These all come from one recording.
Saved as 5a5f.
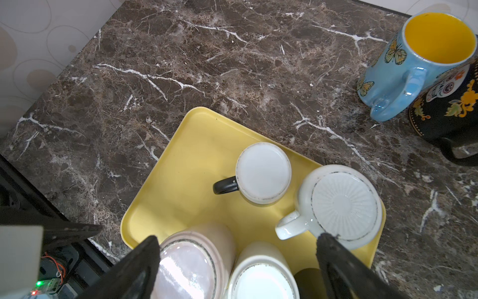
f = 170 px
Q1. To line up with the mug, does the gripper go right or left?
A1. right

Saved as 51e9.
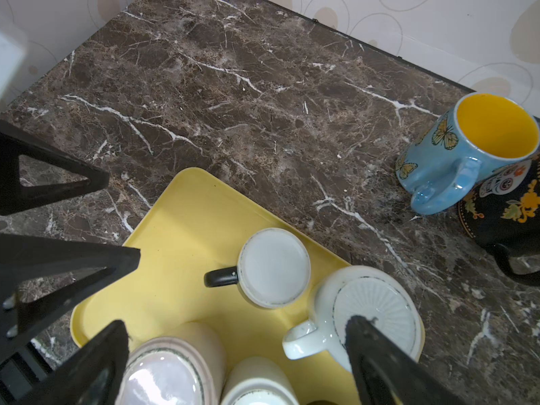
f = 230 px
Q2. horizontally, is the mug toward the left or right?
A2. right

